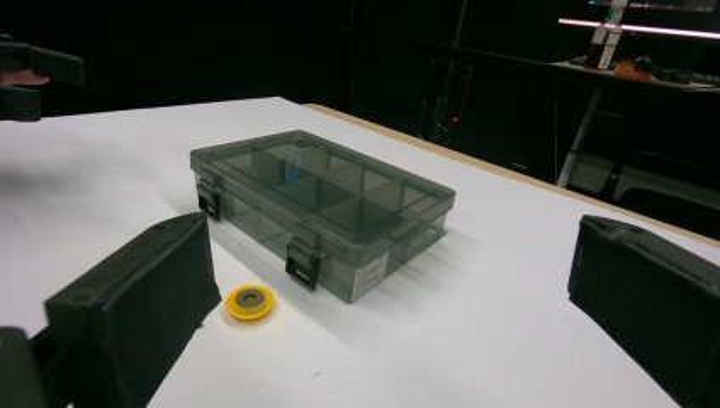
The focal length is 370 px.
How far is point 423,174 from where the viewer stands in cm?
46.4

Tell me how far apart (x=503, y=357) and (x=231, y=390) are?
0.502ft

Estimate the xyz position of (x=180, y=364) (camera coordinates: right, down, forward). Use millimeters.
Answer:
(-93, 84, 190)

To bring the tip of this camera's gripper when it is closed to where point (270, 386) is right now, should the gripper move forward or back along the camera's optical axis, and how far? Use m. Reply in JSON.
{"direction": "forward", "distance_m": 0.073}

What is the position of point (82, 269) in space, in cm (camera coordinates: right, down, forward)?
(-18.5, 4.4, 24.4)

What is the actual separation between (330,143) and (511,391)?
0.277m

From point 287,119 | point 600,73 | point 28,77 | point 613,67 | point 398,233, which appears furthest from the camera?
point 613,67

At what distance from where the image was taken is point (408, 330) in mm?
229

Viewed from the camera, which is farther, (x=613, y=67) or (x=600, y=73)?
(x=613, y=67)

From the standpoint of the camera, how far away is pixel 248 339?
0.210 m

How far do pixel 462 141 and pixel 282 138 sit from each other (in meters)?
1.907

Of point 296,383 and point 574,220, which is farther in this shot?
point 574,220

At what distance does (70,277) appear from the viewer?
0.236 meters

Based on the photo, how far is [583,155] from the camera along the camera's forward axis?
1.537 meters

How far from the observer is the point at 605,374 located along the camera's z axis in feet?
0.707

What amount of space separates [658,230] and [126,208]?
1.717 ft

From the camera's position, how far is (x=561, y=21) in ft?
5.212

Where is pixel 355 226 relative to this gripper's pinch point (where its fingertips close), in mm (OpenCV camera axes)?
(-12, 12, 179)

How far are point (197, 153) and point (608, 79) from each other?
108.4 centimetres

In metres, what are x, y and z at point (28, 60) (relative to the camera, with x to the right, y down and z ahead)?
(-0.285, -0.123, 0.316)

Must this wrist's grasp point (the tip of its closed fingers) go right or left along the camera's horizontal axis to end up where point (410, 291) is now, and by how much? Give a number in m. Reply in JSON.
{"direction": "right", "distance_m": 0.027}

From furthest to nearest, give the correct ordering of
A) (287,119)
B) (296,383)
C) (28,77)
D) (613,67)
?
(613,67) → (287,119) → (28,77) → (296,383)

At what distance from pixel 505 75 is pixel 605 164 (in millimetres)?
707

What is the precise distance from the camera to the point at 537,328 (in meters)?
0.243

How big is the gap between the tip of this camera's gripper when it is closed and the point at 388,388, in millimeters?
121

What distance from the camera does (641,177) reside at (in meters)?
1.434

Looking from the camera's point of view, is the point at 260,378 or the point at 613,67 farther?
the point at 613,67
